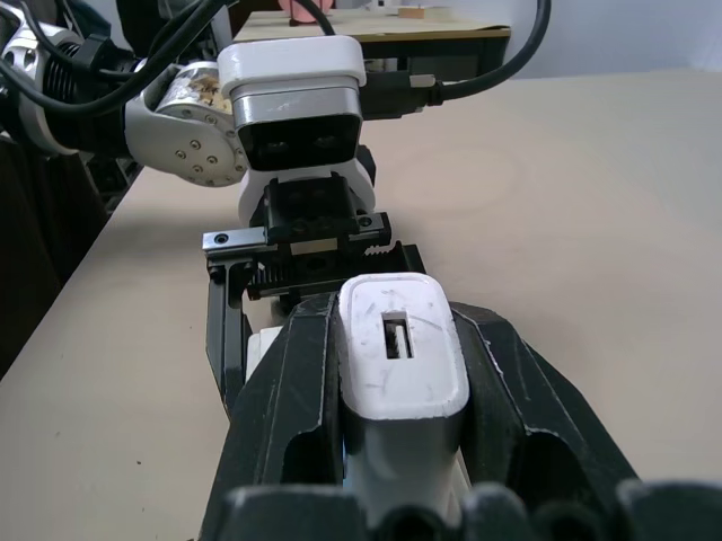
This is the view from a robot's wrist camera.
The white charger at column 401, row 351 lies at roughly 7.9 cm from the camera.
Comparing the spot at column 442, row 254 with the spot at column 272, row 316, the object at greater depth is the spot at column 442, row 254.
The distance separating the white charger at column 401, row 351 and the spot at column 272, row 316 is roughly 14.6 cm.
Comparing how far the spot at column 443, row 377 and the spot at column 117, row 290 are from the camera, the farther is the spot at column 117, row 290.
